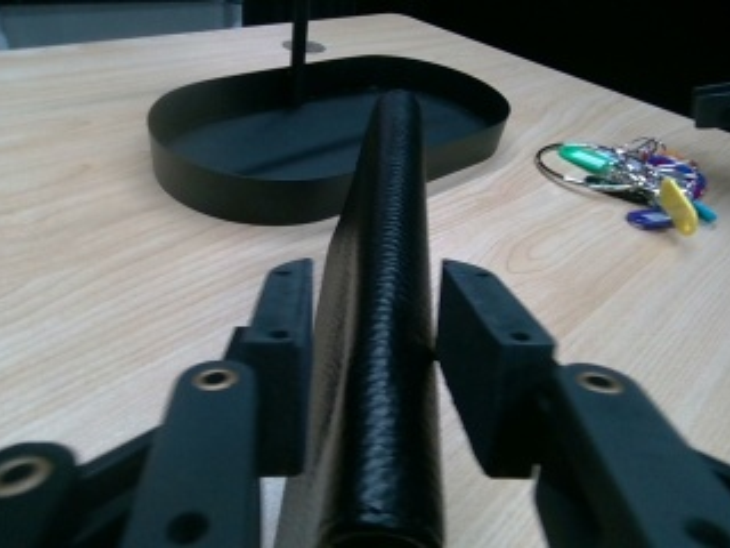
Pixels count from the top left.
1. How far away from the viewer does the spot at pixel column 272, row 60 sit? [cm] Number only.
50.7
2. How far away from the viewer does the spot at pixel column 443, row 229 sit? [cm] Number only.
31.0
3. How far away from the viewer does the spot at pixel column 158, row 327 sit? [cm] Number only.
21.3
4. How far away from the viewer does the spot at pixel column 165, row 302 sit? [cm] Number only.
22.5
